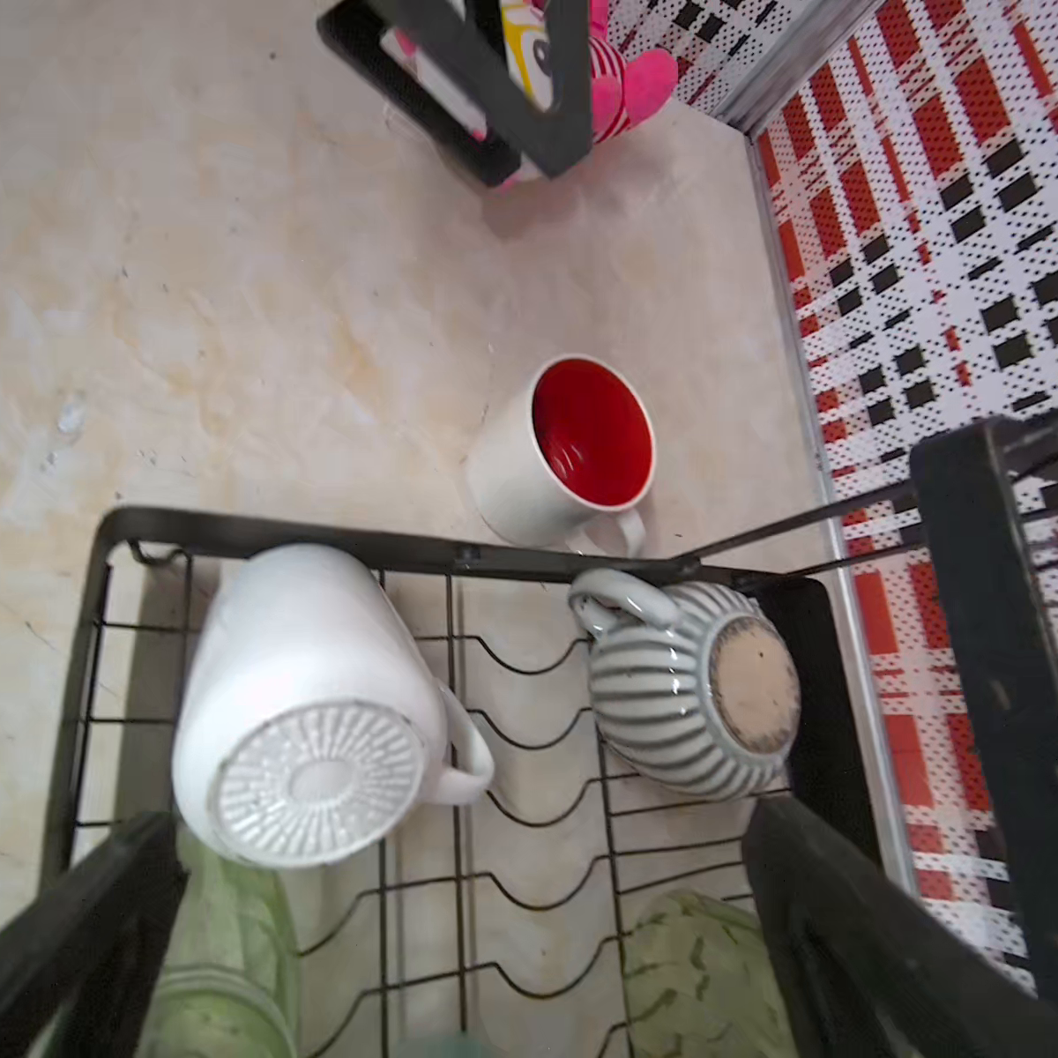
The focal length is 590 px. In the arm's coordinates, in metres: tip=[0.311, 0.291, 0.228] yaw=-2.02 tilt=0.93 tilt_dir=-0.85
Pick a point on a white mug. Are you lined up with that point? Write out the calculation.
White mug: at (320, 721)
Going straight down, the gripper lands at: (286, 808)
Offset right in the image ≈ 0.003 m
Offset up in the image ≈ 0.025 m
Image right, in the arm's axes = (cos(yaw), sin(yaw)) = (cos(-2.02), sin(-2.02)) = (-0.434, -0.901)
Image up, in the arm's axes = (-sin(yaw), cos(yaw)) = (0.901, -0.434)
Move = offset right × image right + offset up × image up = 0.003 × (-0.434, -0.901) + 0.025 × (0.901, -0.434) = (0.021, -0.014) m
Target = tip + move = (0.311, 0.291) + (0.021, -0.014) = (0.332, 0.277) m
Distance to move = √(0.021² + (-0.014)²) = 0.025 m
Lined up (within 0.02 m)? 0.025 ≥ 0.02, so no
